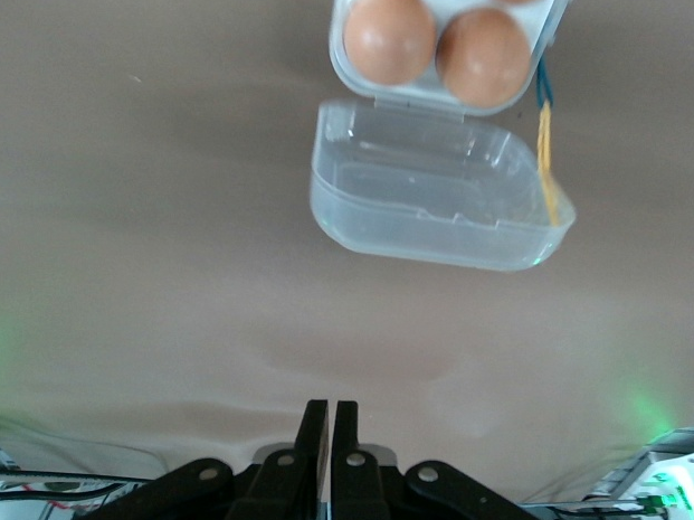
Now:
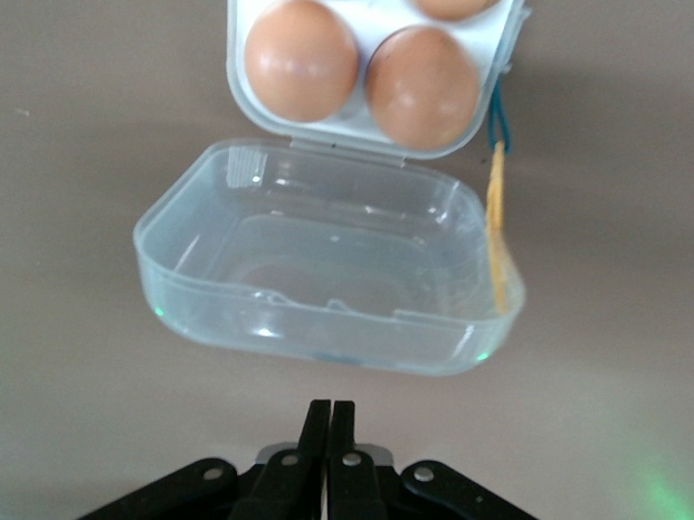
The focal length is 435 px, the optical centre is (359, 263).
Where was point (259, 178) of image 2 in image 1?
[348, 132]
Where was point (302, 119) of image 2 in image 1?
[389, 83]
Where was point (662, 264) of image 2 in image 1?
[660, 201]
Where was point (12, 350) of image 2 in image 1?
[102, 289]
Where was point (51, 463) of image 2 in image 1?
[125, 391]
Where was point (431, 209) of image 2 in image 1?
[487, 156]
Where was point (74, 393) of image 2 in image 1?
[151, 327]
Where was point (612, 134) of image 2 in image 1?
[627, 91]
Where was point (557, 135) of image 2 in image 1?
[581, 93]
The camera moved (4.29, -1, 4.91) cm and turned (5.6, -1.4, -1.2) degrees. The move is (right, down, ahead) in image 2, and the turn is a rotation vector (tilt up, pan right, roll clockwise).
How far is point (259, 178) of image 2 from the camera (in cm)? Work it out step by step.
Same point in image 1: (348, 132)
Lens distortion: small
Without the rotation = (348, 132) rotated by (-5.6, 1.4, 1.2) degrees = (361, 177)
Shift in x = 361 - 259 = 102 px
Pixels from centre = 361 - 359 = 2 px
Depth = (focal length * move right - pixels from centre * move ahead) / shift = (435 * 4.29 - 2 * 4.91) / 102 = (1866.15 - 9.82) / 102 = 1856.33 / 102 = 18.2 cm
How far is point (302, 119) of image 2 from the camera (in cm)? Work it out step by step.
Same point in image 1: (389, 83)
Lens distortion: small
Without the rotation = (389, 83) rotated by (-5.6, 1.4, 1.2) degrees = (402, 131)
Shift in x = 402 - 302 = 100 px
Pixels from centre = 402 - 359 = 43 px
Depth = (focal length * move right - pixels from centre * move ahead) / shift = (435 * 4.29 - 43 * 4.91) / 100 = (1866.15 - 211.13) / 100 = 1655.02 / 100 = 16.6 cm
